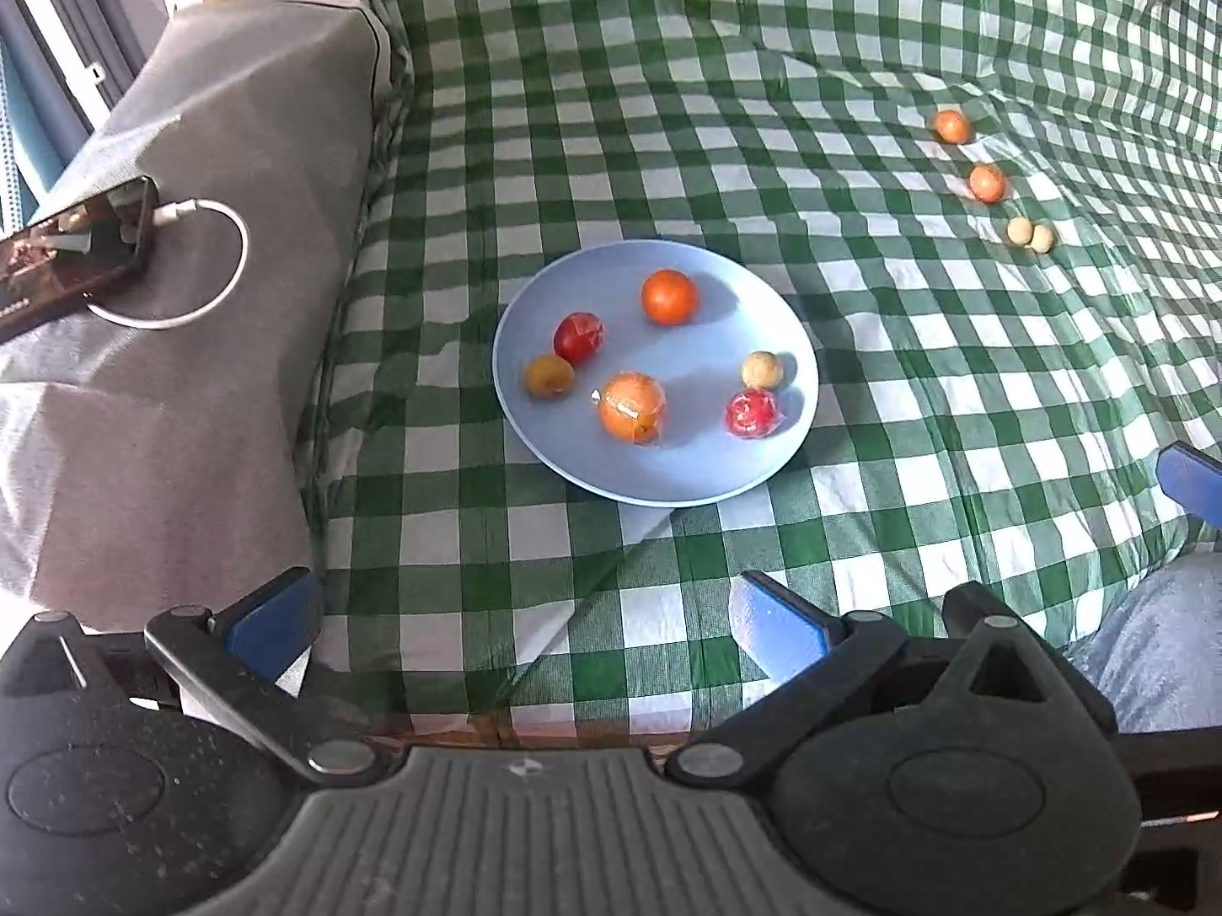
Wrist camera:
Query: I need the width of the large round orange at pixel (667, 292). Measure in centimeters. Reply in plain English.
Result: The true width of the large round orange at pixel (667, 292) is 3.8 centimetres.
